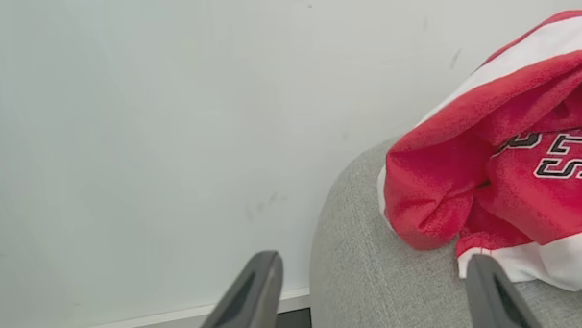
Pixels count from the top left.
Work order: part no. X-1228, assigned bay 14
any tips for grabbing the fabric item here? Pinch a loose fold and lift gently
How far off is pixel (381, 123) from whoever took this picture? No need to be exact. 51 centimetres
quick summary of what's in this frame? A red and white garment with lettering is draped over grey upholstered furniture beside a pale wall, with two dark gripper fingers at the bottom edge.
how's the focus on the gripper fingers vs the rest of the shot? The gripper fingers are blurry while the things behind them look fairly sharp.
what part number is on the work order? X-1228
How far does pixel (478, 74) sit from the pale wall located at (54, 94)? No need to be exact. 40 centimetres
